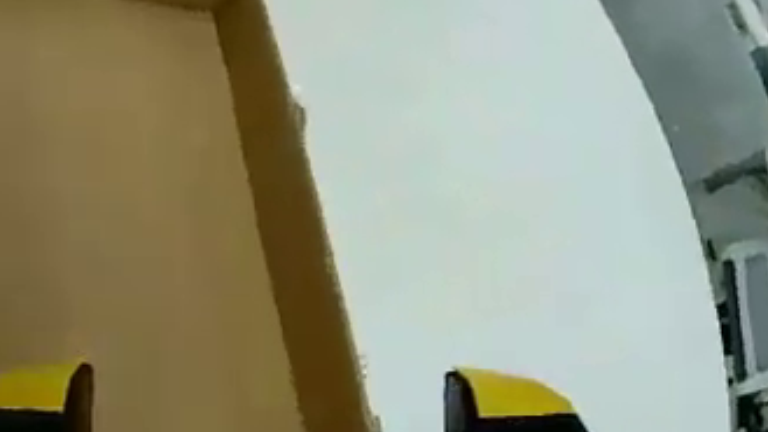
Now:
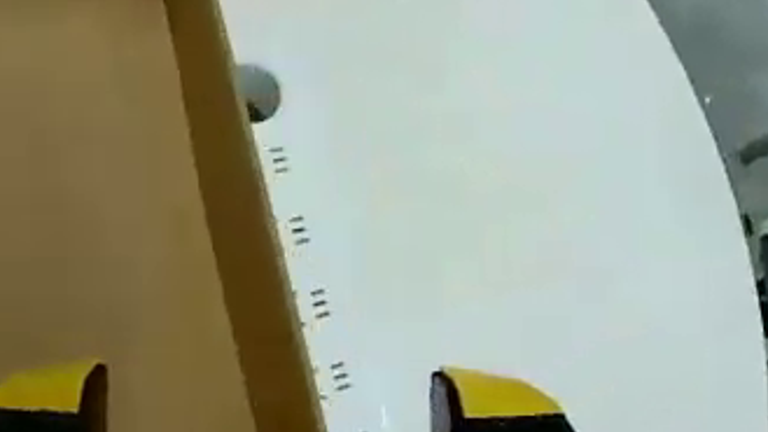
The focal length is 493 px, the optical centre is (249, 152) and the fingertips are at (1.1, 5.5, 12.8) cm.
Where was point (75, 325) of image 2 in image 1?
[136, 323]
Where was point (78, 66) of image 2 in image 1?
[147, 86]
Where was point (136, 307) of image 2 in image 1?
[193, 306]
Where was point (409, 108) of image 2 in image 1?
[412, 134]
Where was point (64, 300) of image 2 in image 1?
[130, 300]
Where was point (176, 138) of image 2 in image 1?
[231, 157]
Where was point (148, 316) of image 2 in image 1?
[203, 314]
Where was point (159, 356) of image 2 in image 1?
[214, 348]
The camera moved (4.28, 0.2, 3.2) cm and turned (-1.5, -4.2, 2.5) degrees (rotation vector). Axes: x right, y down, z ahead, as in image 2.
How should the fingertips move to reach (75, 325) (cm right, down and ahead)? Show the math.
Same point in image 1: (136, 323)
Lens distortion: too large to triangulate
Estimated depth ≈ 16.9 cm
Right of the camera ≈ -6.5 cm
Down from the camera ≈ 6.5 cm
Offset = (right, down, depth) - fingertips = (-6.5, 6.5, 16.9) - (1.1, 5.5, 12.8) = (-7.6, 1.0, 4.1) cm
Between the fingers? no
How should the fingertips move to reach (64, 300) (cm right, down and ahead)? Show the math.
Same point in image 1: (130, 300)
Lens distortion: too large to triangulate
Estimated depth ≈ 17.1 cm
Right of the camera ≈ -7.0 cm
Down from the camera ≈ 5.6 cm
Offset = (right, down, depth) - fingertips = (-7.0, 5.6, 17.1) - (1.1, 5.5, 12.8) = (-8.1, 0.1, 4.3) cm
Between the fingers? no
